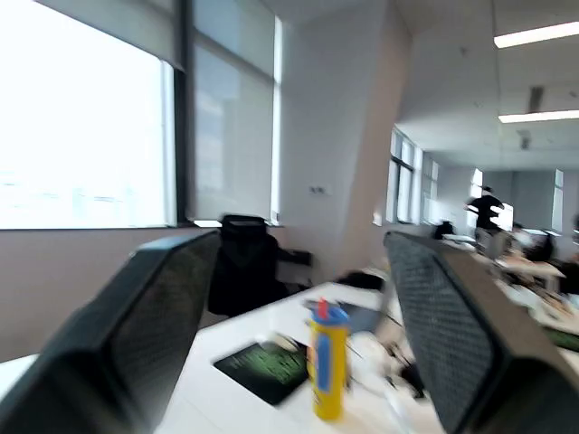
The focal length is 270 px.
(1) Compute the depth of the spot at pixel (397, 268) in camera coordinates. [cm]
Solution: About 9.1 cm.
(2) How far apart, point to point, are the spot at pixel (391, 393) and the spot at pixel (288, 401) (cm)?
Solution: Approximately 23.5 cm.
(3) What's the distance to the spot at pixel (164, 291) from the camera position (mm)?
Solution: 68 mm from the camera.
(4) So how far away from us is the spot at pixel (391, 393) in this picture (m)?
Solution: Roughly 0.628 m from the viewpoint.
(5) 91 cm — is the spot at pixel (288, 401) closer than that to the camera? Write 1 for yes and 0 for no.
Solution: 1
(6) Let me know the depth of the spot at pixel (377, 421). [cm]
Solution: Somewhere near 58.0 cm.
